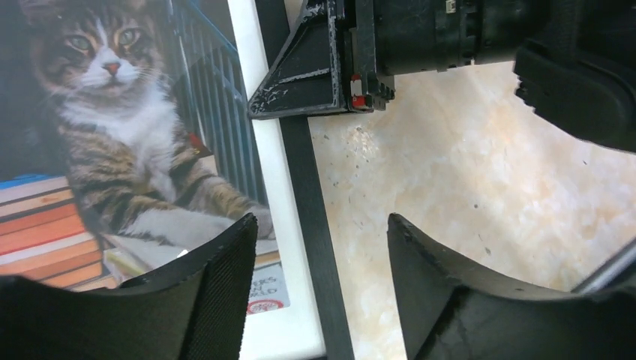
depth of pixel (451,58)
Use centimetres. 18.8
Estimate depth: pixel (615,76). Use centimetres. 12.3
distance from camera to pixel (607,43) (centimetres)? 12.5
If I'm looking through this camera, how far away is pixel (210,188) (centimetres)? 25.5
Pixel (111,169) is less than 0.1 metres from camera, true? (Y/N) N.
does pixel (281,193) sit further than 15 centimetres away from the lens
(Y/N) Y.
